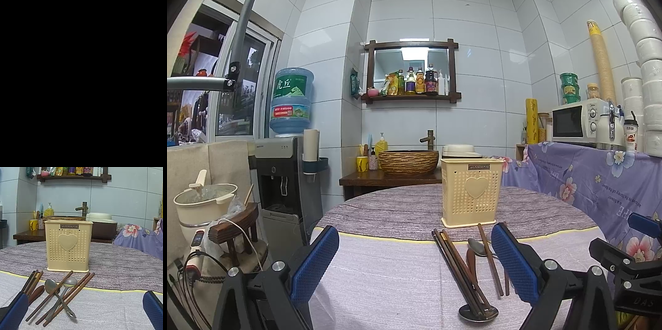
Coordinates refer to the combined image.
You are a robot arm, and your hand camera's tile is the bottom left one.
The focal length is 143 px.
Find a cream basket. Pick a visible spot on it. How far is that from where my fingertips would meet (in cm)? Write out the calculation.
Where the fingertips would meet: at (86, 291), depth ≈ 12.9 cm
Cream basket: at (68, 246), depth ≈ 41.8 cm
Ahead = object depth - fingertip depth = 41.8 - 12.9 = 28.9 cm
Right of the fingertips ≈ -5.1 cm
Down from the fingertips ≈ -5.4 cm
Total distance = sqrt(ahead^2 + right^2 + down^2) = sqrt(28.9^2 + (-5.1)^2 + (-5.4)^2) = 29.8 cm
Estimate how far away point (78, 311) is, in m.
0.263
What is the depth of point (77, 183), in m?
1.355
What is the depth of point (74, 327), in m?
0.217
